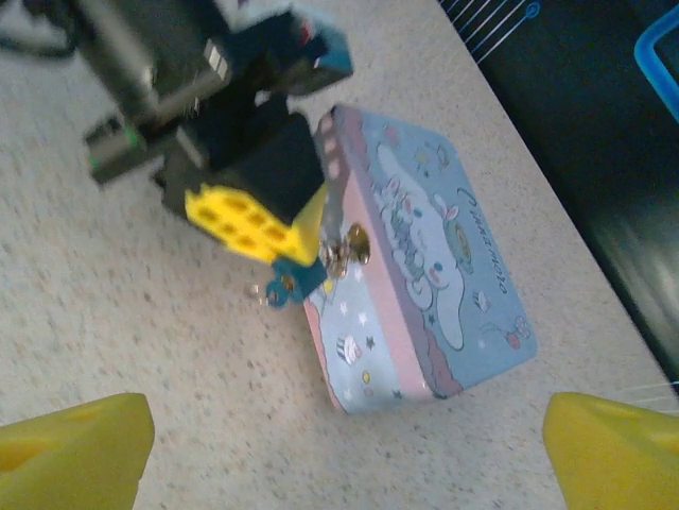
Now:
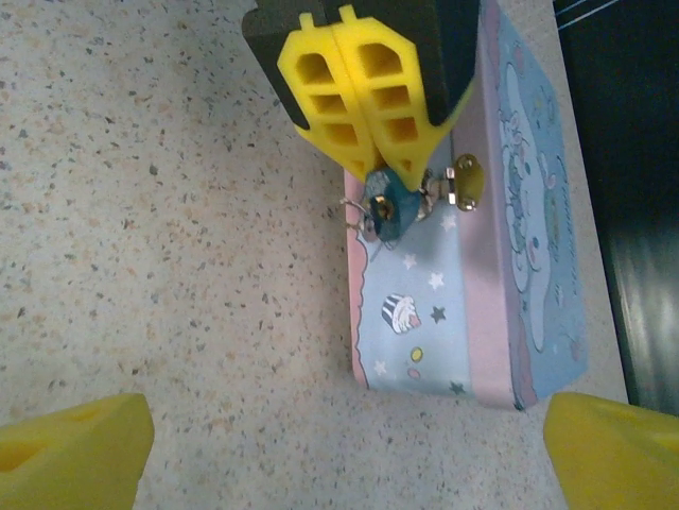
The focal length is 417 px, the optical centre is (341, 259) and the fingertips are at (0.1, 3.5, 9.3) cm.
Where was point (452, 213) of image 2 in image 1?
[359, 267]
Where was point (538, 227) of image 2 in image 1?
[440, 254]
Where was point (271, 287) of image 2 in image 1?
[253, 355]
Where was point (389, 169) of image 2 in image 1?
[283, 257]
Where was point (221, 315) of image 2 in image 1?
[217, 385]
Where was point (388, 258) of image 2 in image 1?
[331, 311]
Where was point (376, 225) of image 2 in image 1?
[282, 296]
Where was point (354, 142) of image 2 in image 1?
[258, 246]
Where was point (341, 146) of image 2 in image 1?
[252, 249]
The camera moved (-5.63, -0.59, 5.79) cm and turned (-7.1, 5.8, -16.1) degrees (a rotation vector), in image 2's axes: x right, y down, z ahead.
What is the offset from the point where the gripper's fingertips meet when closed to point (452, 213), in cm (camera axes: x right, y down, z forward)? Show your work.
Match in image 1: (359, 267)
Lens distortion: small
Corrected for the turn = (359, 267) rotated by (7.1, -5.8, 16.1) degrees = (322, 215)
Shift in x = 322 - 452 = -130 px
Pixels from centre = 322 - 341 = -19 px
Depth = (focal length * move right - pixels from centre * move ahead) / shift = (417 * (-5.63) - (-19) * 5.79) / (-130) = (-2347.71 - (-110.01)) / (-130) = -2237.7 / (-130) = 17.2 cm
Right of the camera = (x - centre x) * depth / focal length = (452 - 341) * 17.2 / 417 = 4.6 cm
Down from the camera = (y - centre y) * depth / focal length = (213 - 259) * 17.2 / 417 = -1.9 cm
From the fingertips = (right, down, depth) - fingertips = (4.6, -1.9, 17.2) - (0.1, 3.5, 9.3) = (4.5, -5.4, 7.9) cm
Between the fingers? no
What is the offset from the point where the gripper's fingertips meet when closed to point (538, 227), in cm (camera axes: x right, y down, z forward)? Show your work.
Match in image 1: (440, 254)
Lens distortion: small
Corrected for the turn = (440, 254) rotated by (7.1, -5.8, 16.1) degrees = (402, 225)
Shift in x = 402 - 538 = -136 px
Pixels from centre = 402 - 341 = 61 px
Depth = (focal length * move right - pixels from centre * move ahead) / shift = (417 * (-5.63) - 61 * 5.79) / (-136) = (-2347.71 - 353.19) / (-136) = -2700.9 / (-136) = 19.9 cm
Right of the camera = (x - centre x) * depth / focal length = (538 - 341) * 19.9 / 417 = 9.4 cm
Down from the camera = (y - centre y) * depth / focal length = (227 - 259) * 19.9 / 417 = -1.5 cm
From the fingertips = (right, down, depth) - fingertips = (9.4, -1.5, 19.9) - (0.1, 3.5, 9.3) = (9.3, -5.0, 10.6) cm
Between the fingers? no
